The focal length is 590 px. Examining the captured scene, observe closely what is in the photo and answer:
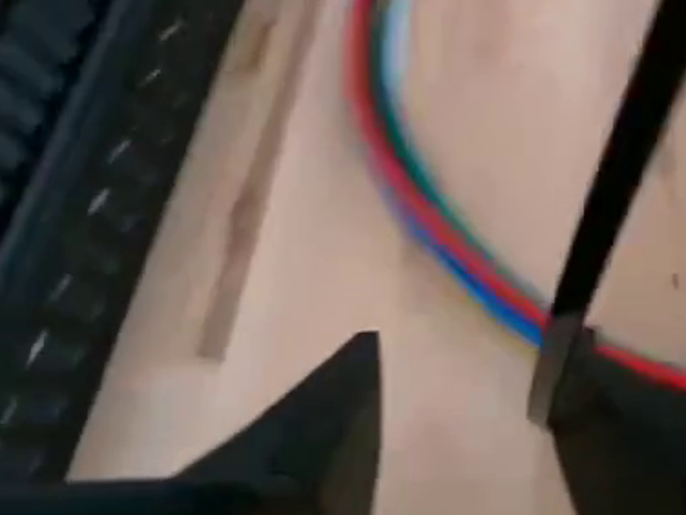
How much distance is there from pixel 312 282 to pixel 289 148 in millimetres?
49

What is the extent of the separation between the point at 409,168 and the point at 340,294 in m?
0.04

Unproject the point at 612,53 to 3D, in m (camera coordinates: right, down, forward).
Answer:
(0.088, -0.067, 0.184)

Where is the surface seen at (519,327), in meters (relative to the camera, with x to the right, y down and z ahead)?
(0.049, 0.019, 0.158)

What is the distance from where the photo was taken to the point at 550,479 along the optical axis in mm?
144

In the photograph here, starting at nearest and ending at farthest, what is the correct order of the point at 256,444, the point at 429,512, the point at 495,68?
the point at 256,444, the point at 429,512, the point at 495,68

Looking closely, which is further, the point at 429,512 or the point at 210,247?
the point at 210,247

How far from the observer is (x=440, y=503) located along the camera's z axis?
0.487 ft

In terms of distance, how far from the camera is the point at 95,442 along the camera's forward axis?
0.18m

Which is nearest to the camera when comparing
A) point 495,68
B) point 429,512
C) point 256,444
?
point 256,444

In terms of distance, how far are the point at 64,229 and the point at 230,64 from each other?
9.1 cm

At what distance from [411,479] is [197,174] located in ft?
0.40

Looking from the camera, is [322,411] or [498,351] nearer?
[322,411]

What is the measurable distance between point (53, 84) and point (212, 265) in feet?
0.28

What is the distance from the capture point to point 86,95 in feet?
0.56

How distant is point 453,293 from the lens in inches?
6.65

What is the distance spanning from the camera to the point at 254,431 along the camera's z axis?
2.69 inches

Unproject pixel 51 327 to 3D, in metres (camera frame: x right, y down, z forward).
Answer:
(-0.076, 0.019, 0.165)

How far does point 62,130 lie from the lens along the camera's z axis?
0.17 m

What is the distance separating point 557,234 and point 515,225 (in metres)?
0.01

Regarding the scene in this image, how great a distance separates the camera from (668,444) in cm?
6.1

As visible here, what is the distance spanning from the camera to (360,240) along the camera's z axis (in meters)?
0.18

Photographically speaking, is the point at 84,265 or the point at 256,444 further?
the point at 84,265
